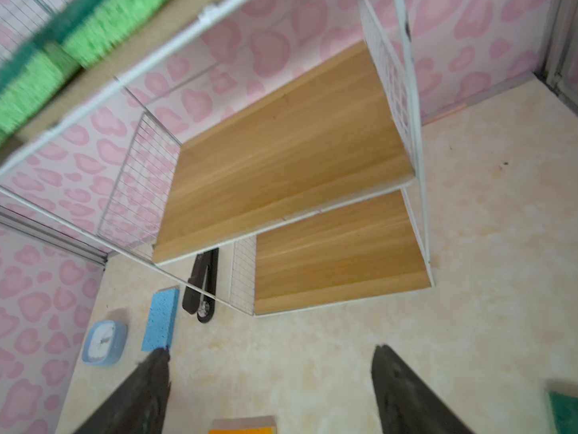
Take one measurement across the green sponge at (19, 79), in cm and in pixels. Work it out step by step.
Physical size ≈ 2.9 cm
Edges: (4, 64), (45, 104)
Apparent size = sqrt((45 - 4)^2 + (104 - 64)^2) = 57 px
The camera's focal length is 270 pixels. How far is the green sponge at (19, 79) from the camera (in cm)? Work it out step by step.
Distance = focal length * physical size / apparent size = 270 * 2.9 / 57 = 13.7 cm
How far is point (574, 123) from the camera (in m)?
0.386
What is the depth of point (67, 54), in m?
0.138
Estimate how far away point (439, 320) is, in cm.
35.8
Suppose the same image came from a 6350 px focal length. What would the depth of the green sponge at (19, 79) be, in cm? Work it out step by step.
Distance = focal length * physical size / apparent size = 6350 * 2.9 / 57 = 323.1 cm
